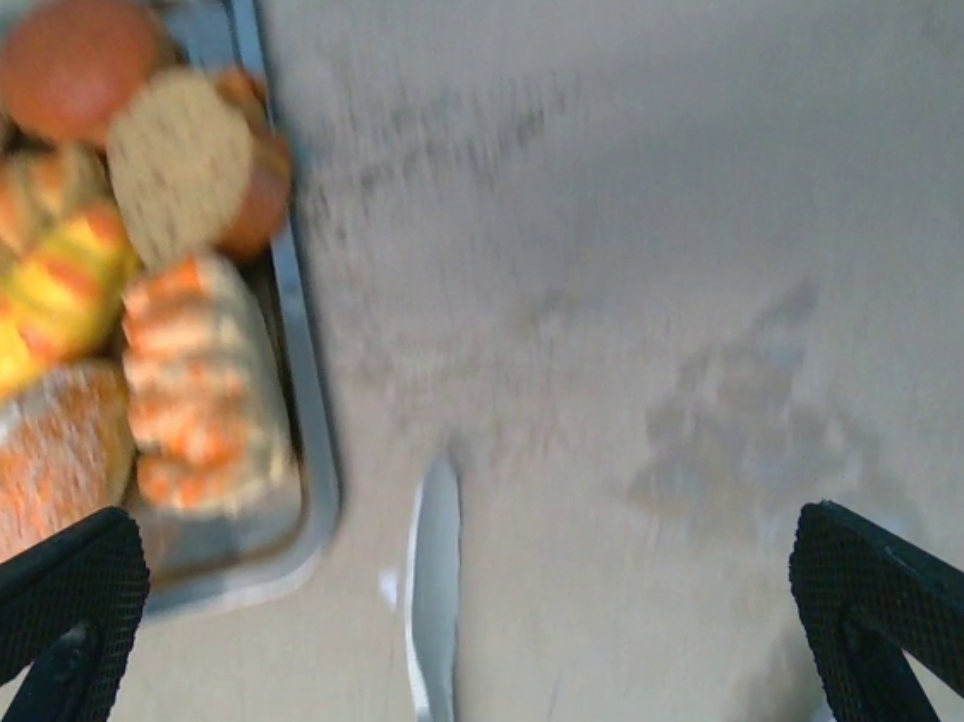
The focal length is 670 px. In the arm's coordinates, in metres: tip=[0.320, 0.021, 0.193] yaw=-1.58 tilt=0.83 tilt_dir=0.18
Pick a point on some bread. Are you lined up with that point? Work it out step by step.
Bread: at (95, 282)
Where the gripper would land if it went straight down: (565, 541)
Gap right in the image ~ -0.213 m
Gap up in the image ~ 0.117 m
Image right, in the arm's axes = (cos(yaw), sin(yaw)) = (cos(-1.58), sin(-1.58)) = (-0.009, -1.000)
Image up, in the arm's axes = (-sin(yaw), cos(yaw)) = (1.000, -0.009)
Move = gap right * image right + gap up * image up = -0.213 * (-0.009, -1.000) + 0.117 * (1.000, -0.009) = (0.119, 0.212) m
Goal = tip + move = (0.320, 0.021) + (0.119, 0.212) = (0.439, 0.233) m
Length of the move = sqrt(0.119**2 + 0.212**2) = 0.243 m
Lined up (within 0.02 m)? 0.243 >= 0.02, so no
